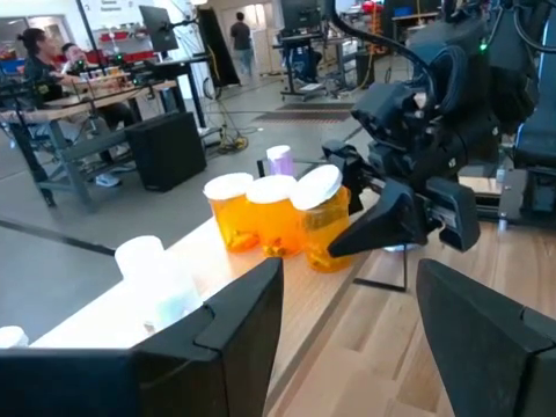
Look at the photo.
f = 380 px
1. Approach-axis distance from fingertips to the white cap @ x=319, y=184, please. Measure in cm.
About 20.7 cm.
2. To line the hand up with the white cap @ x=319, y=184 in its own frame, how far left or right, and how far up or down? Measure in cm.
1.4 cm to the left and 3.1 cm down.
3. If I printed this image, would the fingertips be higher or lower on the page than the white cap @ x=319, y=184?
Lower.
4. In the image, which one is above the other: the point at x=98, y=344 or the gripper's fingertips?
The gripper's fingertips.
